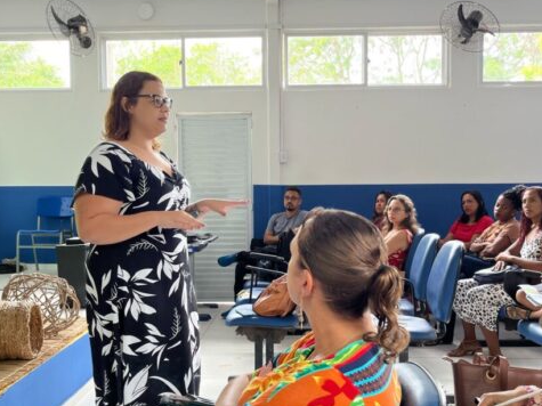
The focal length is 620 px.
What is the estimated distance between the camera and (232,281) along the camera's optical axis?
731cm

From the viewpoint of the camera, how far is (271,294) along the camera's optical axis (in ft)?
9.72

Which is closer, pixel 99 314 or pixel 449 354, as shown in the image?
pixel 99 314

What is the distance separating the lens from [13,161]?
7623mm

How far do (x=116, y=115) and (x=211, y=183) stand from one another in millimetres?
5481

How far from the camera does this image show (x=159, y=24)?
7393 millimetres

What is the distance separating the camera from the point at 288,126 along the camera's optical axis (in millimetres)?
7424

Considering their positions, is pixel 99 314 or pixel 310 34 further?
pixel 310 34

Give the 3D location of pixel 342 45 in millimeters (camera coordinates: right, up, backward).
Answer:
(857, 1882, -7481)

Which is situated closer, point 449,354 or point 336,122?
point 449,354

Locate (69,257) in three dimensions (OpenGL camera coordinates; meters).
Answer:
(-1.70, -0.46, -5.20)

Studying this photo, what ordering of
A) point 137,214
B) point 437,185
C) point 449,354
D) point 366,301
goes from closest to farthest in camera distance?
point 366,301
point 137,214
point 449,354
point 437,185

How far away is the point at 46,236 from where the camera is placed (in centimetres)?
764

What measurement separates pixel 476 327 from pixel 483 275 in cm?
76

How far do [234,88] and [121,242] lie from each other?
5.81 meters

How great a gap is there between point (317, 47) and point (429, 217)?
2.43 m

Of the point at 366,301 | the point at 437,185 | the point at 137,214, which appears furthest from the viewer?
the point at 437,185

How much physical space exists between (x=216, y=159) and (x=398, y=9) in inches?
109

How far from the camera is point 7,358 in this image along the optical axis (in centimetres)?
281

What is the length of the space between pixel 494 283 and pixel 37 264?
5.60m

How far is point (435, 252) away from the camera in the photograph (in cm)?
381

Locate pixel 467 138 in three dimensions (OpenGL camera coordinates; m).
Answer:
(2.32, 0.76, -7.39)

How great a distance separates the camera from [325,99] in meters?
7.42
